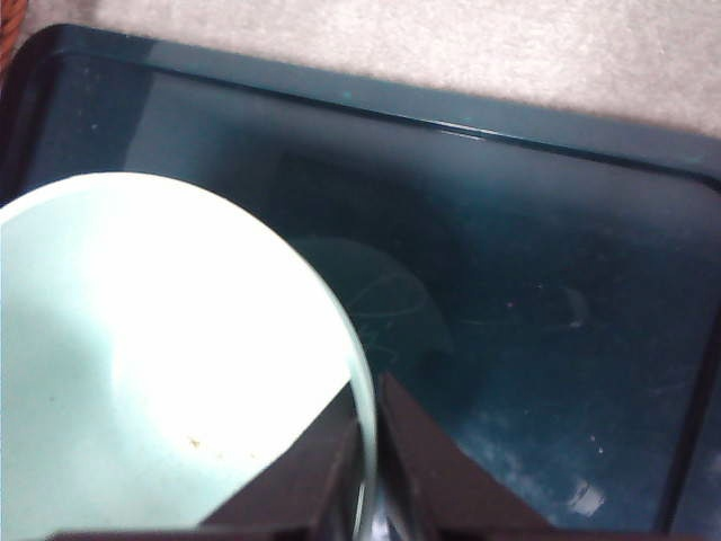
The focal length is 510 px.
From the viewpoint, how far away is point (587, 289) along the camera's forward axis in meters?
0.141

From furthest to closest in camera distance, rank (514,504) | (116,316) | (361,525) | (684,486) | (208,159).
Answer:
(208,159), (116,316), (684,486), (361,525), (514,504)

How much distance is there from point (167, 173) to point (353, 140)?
2.72 inches

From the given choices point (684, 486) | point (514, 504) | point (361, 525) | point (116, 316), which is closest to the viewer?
point (514, 504)

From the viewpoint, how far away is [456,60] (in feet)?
0.515

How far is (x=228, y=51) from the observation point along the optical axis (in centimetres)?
17.3

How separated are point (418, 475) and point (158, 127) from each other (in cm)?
15.6

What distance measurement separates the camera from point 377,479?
0.102m

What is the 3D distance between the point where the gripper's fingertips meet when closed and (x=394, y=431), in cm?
3.1

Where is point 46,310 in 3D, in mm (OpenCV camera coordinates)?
(-90, 12, 142)

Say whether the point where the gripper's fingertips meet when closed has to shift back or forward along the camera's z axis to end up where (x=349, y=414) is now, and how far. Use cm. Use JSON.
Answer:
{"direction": "back", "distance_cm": 2.3}

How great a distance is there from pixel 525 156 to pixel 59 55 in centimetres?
17.7

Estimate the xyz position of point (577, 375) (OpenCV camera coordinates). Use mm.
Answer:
(57, 29, 140)

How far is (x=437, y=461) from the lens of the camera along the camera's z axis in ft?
0.268

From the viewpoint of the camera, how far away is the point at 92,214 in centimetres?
12.6

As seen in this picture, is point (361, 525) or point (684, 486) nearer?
point (361, 525)

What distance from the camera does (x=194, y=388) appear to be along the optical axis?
6.36 inches

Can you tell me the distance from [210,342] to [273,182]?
56 mm

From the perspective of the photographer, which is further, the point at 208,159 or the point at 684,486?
the point at 208,159

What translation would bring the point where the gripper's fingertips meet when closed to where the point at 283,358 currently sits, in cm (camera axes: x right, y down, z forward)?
(-2.7, -0.2, 3.2)

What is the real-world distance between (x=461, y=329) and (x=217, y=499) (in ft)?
0.291

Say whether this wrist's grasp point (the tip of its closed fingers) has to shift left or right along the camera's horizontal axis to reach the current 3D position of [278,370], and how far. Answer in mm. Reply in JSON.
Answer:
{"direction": "left", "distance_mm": 29}

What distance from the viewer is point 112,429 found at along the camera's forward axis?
0.158m

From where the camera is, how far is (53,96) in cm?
19.6

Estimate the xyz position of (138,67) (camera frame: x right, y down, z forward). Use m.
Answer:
(-0.084, -0.073, 0.186)

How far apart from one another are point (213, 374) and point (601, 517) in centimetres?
11.8

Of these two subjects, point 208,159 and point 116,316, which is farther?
point 208,159
